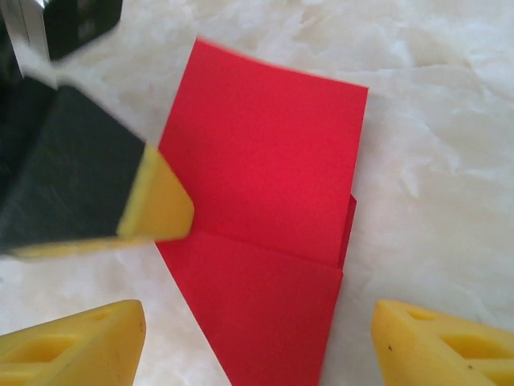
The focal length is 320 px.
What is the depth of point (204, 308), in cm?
14.7
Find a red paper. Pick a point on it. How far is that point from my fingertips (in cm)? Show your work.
Where the fingertips would meet: pixel (259, 315), depth: about 9.3 cm
Red paper: pixel (265, 185), depth: about 16.7 cm
Ahead = object depth - fingertip depth = 16.7 - 9.3 = 7.4 cm
Right of the fingertips: about 0.4 cm
Down from the fingertips: about -4.1 cm
Straight-line distance = sqrt(ahead^2 + right^2 + down^2) = sqrt(7.4^2 + 0.4^2 + (-4.1)^2) = 8.5 cm
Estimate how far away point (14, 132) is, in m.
0.089
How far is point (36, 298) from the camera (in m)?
0.193
